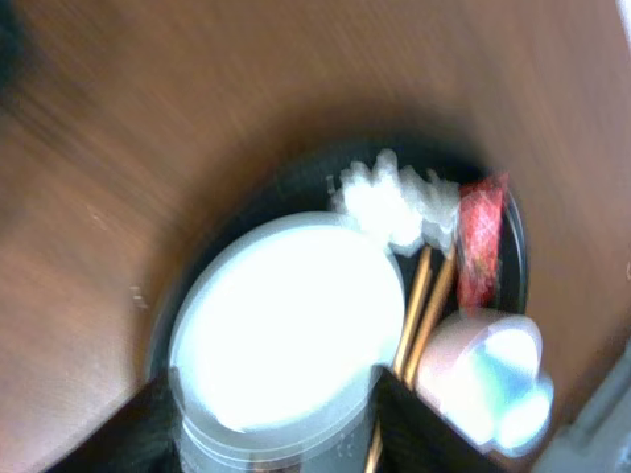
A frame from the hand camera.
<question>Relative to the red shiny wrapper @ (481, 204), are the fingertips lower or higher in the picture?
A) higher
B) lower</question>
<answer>B</answer>
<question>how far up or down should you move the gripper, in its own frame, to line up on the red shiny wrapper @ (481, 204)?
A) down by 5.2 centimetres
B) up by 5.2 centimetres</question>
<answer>A</answer>
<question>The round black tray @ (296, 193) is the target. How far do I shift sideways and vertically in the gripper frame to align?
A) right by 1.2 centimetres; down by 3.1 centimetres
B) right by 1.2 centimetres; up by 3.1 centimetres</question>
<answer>A</answer>
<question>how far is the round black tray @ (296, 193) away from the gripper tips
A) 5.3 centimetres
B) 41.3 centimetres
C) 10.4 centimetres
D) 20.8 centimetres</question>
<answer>D</answer>
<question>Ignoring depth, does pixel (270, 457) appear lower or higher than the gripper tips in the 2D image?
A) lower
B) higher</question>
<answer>A</answer>
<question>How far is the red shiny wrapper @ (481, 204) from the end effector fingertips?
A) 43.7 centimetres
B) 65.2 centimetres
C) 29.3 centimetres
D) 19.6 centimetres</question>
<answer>C</answer>
